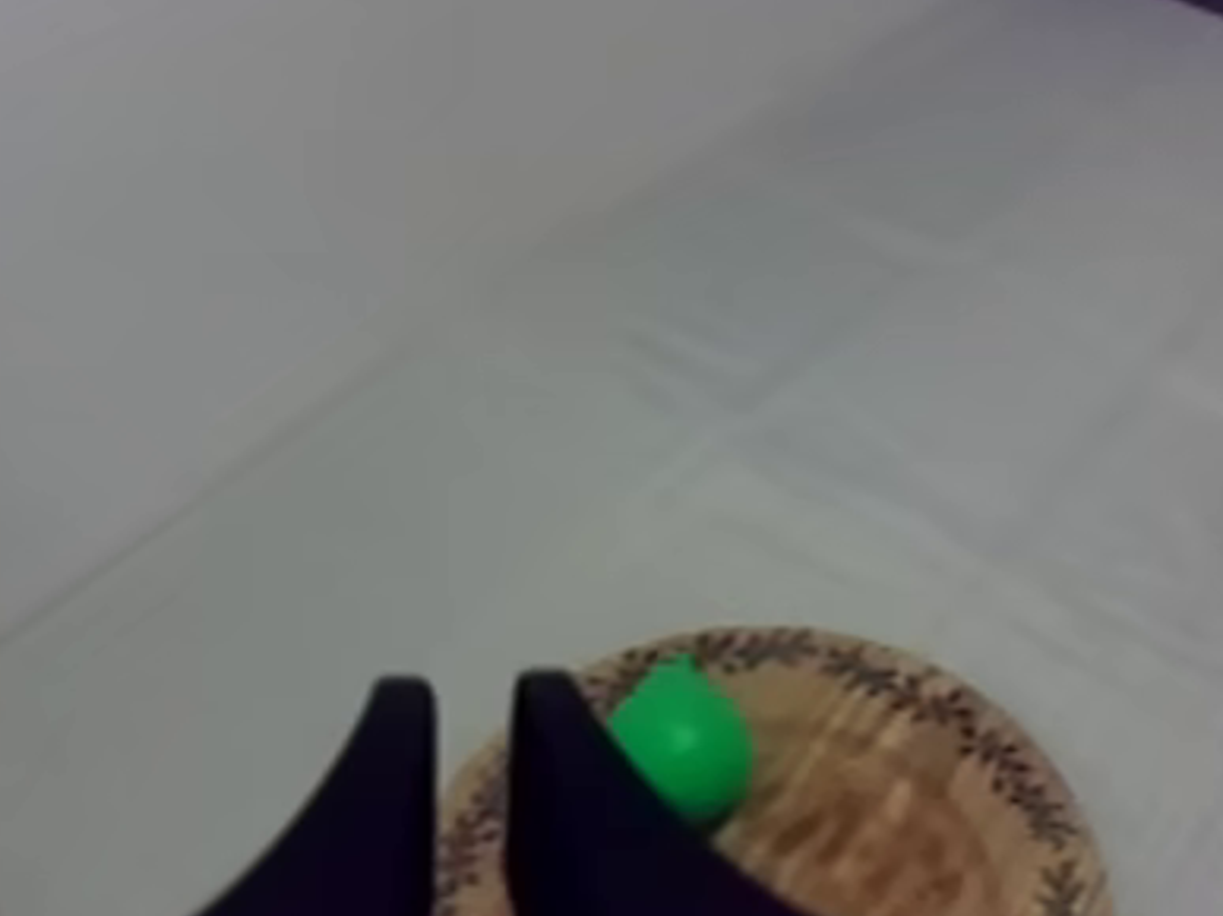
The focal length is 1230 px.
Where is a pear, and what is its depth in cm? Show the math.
Pixel: (687, 740)
Edge pixels: (632, 682), (748, 798)
Apparent size = sqrt((748 - 632)^2 + (798 - 682)^2) = 164 px
True size ≈ 7.8 cm
Distance = focal length * true size / apparent size = 1230 * 7.8 / 164 = 58.5 cm
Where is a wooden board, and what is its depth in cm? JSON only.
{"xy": [892, 841], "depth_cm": 54.4}
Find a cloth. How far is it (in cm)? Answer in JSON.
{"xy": [188, 620], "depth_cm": 73.1}
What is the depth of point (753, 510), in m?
0.702
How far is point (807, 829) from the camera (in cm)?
56.1
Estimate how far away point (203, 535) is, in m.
0.780
